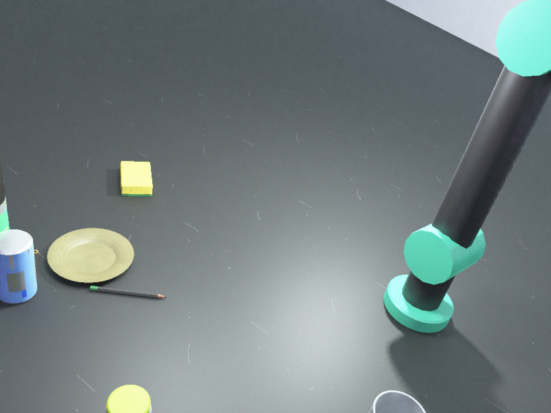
The camera sees the plate near <90, 255> at a depth of one hundred seven centimetres.
Going straight from the plate near <90, 255> to the pencil near <125, 292> covers thirteen centimetres.
Of the sponge near <136, 179> and the pencil near <125, 292>, the camera is closer to the pencil.
Between the sponge near <136, 179> and the spot at <36, 352>, the distance is fifty centimetres.
Measured from the camera, the can near <16, 266> is ninety centimetres away.
The distance from the camera to the spot at <122, 176> comes out to one hundred twenty-seven centimetres.
Of the spot at <162, 365> and the spot at <49, 158>, the camera is closer to the spot at <162, 365>.
